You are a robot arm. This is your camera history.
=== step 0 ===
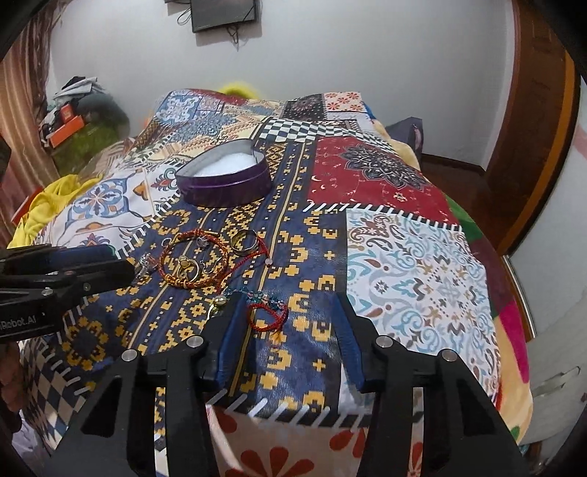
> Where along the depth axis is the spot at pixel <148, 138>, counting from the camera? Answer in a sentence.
In this image, the depth of the spot at pixel <148, 138> is roughly 48.3 cm.
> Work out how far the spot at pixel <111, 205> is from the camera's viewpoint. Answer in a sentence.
The camera's distance to the spot at pixel <111, 205> comes out to 20.9 cm.
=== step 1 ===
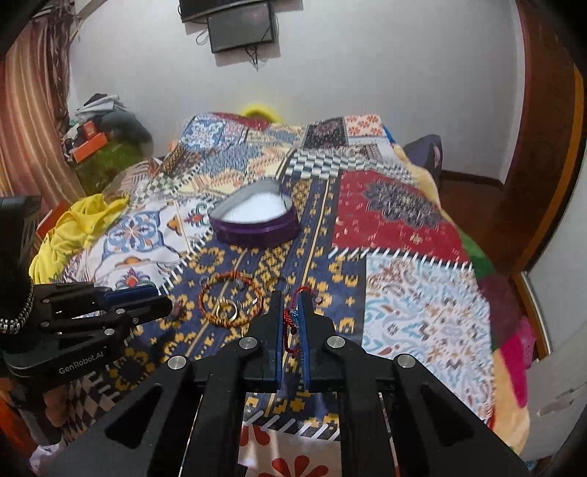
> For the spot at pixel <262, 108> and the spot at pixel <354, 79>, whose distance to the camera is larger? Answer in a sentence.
Comparing the spot at pixel <354, 79> and the spot at pixel <262, 108>, the more distant object is the spot at pixel <262, 108>.
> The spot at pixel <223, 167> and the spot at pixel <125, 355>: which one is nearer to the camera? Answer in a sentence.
Of the two, the spot at pixel <223, 167> and the spot at pixel <125, 355>, the one nearest the camera is the spot at pixel <125, 355>.
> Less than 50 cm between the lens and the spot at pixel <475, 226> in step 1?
no
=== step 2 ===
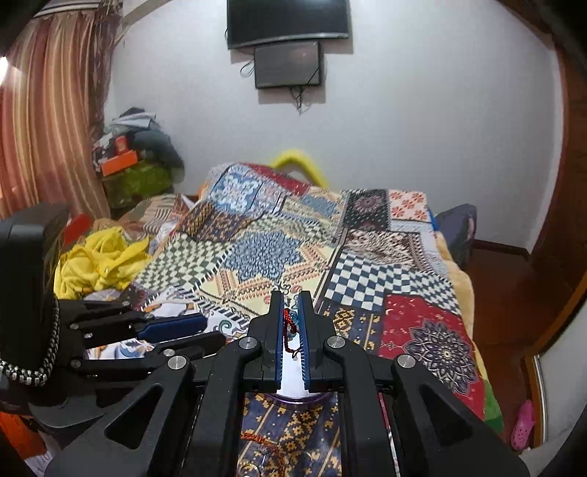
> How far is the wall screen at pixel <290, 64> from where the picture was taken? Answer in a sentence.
The camera depth at the wall screen at pixel <290, 64> is 98.3 cm.
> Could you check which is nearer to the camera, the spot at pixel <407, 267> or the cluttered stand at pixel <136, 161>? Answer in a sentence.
The spot at pixel <407, 267> and the cluttered stand at pixel <136, 161> differ in depth, and the closer of them is the spot at pixel <407, 267>.
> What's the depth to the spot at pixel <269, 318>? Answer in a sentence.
Measured from the camera, the spot at pixel <269, 318> is 9.5 cm away.
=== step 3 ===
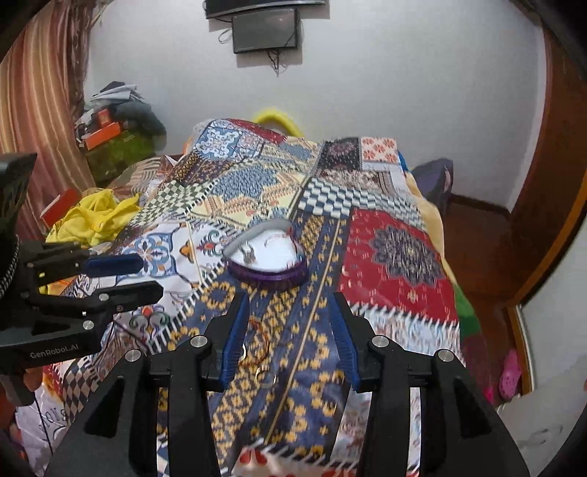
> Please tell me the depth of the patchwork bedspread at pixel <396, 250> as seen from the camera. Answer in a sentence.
Looking through the camera, the patchwork bedspread at pixel <396, 250> is about 28.0 cm away.
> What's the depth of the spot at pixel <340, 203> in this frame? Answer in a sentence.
The camera depth at the spot at pixel <340, 203> is 38.3 cm.
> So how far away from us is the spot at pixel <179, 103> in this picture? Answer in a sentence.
From where the picture was taken, the spot at pixel <179, 103> is about 130.9 cm away.
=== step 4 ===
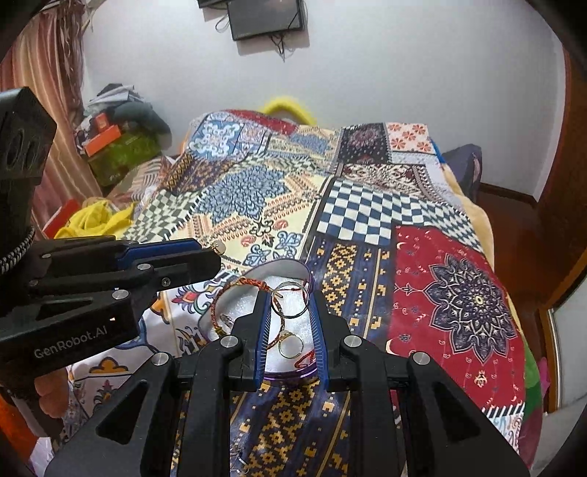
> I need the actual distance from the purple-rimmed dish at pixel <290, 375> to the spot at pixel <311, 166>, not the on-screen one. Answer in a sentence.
The straight-line distance between the purple-rimmed dish at pixel <290, 375> and the spot at pixel <311, 166> is 41.6 cm.
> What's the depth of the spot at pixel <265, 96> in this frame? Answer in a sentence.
The spot at pixel <265, 96> has a depth from the camera of 114.9 cm.
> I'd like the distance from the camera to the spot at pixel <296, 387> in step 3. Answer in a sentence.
The spot at pixel <296, 387> in step 3 sits 16.6 cm from the camera.
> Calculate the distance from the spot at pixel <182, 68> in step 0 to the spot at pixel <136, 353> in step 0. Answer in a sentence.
distance from the spot at pixel <182, 68> in step 0 to the spot at pixel <136, 353> in step 0 is roughly 164.9 cm
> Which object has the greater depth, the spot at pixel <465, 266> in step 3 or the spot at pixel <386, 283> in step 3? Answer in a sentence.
Of the pair the spot at pixel <465, 266> in step 3 and the spot at pixel <386, 283> in step 3, the one farther out is the spot at pixel <465, 266> in step 3.
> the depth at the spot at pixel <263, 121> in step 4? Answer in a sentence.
Measured from the camera, the spot at pixel <263, 121> in step 4 is 61.3 cm away.
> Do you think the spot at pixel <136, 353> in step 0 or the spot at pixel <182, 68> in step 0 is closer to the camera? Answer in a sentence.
Of the spot at pixel <136, 353> in step 0 and the spot at pixel <182, 68> in step 0, the lower depth value goes to the spot at pixel <136, 353> in step 0.
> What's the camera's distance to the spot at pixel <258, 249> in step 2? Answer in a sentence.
From the lens, the spot at pixel <258, 249> in step 2 is about 38.4 cm away.
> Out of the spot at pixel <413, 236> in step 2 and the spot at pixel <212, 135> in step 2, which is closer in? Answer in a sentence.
Weighing the spot at pixel <413, 236> in step 2 against the spot at pixel <212, 135> in step 2 for camera distance, the nearer is the spot at pixel <413, 236> in step 2.
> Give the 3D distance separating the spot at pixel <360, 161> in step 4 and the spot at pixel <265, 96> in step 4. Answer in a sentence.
A string stretched from the spot at pixel <360, 161> in step 4 to the spot at pixel <265, 96> in step 4 would measure 96.9 cm.
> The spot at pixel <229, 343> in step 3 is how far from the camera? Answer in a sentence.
From the lens, the spot at pixel <229, 343> in step 3 is about 7.5 cm away.
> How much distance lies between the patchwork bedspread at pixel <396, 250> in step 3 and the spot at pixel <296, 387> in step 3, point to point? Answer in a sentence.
The spot at pixel <296, 387> in step 3 lies at a distance from the patchwork bedspread at pixel <396, 250> in step 3 of about 21.3 cm.
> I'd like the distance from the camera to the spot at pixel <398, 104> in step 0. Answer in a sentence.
The camera's distance to the spot at pixel <398, 104> in step 0 comes out to 117.8 cm.
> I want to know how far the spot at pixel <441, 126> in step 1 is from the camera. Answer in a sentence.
The camera sees the spot at pixel <441, 126> in step 1 at a depth of 115.5 cm.
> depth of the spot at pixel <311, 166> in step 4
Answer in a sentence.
The distance between the lens and the spot at pixel <311, 166> in step 4 is 45.8 cm.
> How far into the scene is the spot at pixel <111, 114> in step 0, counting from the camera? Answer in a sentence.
From the look of it, the spot at pixel <111, 114> in step 0 is 109.5 cm from the camera.
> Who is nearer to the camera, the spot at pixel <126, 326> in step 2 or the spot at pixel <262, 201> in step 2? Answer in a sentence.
Of the spot at pixel <126, 326> in step 2 and the spot at pixel <262, 201> in step 2, the camera is closer to the spot at pixel <126, 326> in step 2.
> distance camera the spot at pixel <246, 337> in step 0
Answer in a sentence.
From where the picture was taken, the spot at pixel <246, 337> in step 0 is about 11.6 cm away.
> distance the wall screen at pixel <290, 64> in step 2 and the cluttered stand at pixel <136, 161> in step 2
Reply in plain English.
Straight-line distance, the wall screen at pixel <290, 64> in step 2 to the cluttered stand at pixel <136, 161> in step 2: 118.2 cm.
